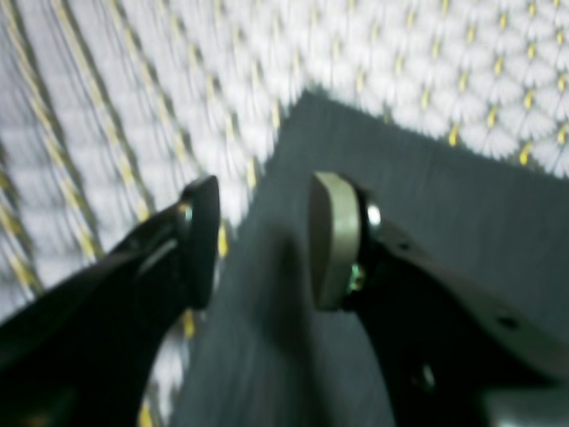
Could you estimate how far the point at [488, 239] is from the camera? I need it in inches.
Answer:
6.2 inches
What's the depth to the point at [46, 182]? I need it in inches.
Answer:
5.6 inches
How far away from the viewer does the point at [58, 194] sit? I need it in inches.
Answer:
5.5 inches
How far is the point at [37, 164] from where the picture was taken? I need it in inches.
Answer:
5.7 inches
